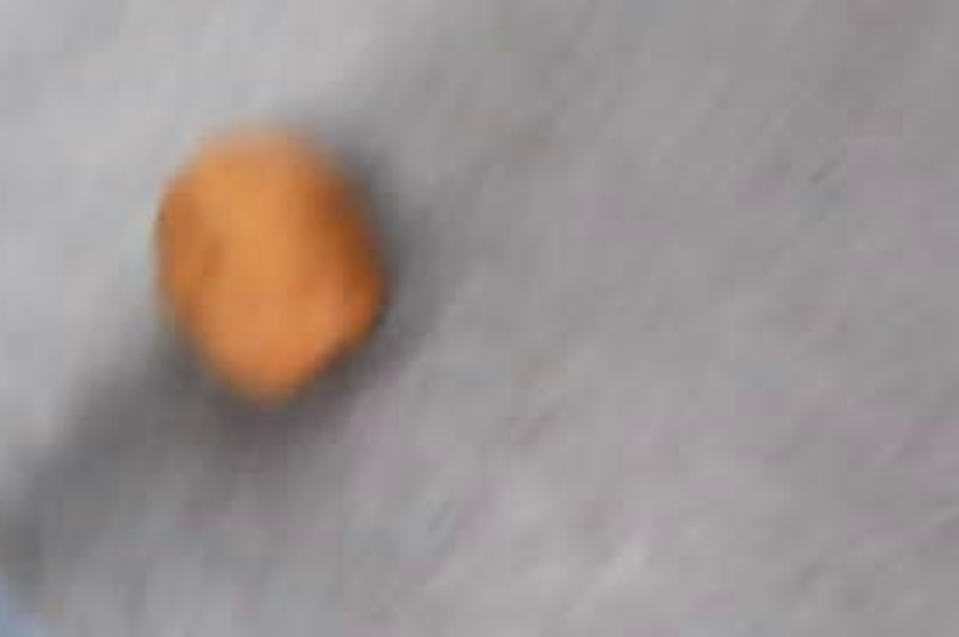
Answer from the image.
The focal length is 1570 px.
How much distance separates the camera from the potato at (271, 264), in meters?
around 0.458 meters
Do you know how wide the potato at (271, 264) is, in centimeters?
around 7.3 centimeters
